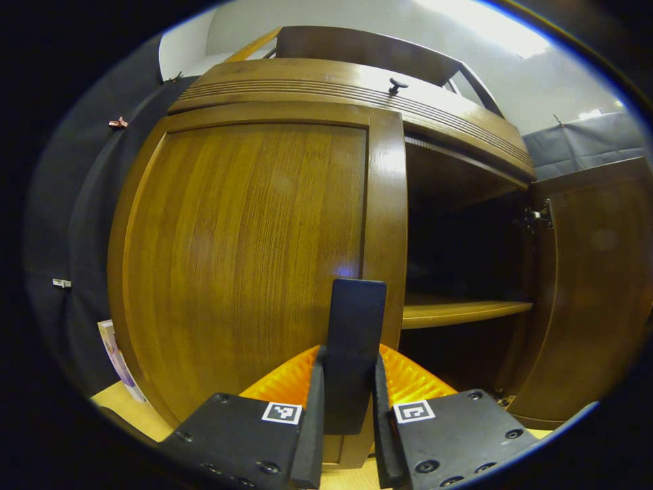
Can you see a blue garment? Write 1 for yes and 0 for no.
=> 0
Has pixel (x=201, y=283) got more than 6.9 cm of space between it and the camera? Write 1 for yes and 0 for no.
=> 1
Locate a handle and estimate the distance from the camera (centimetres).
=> (x=396, y=86), 20 cm
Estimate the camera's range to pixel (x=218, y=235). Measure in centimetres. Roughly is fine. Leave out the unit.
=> 15
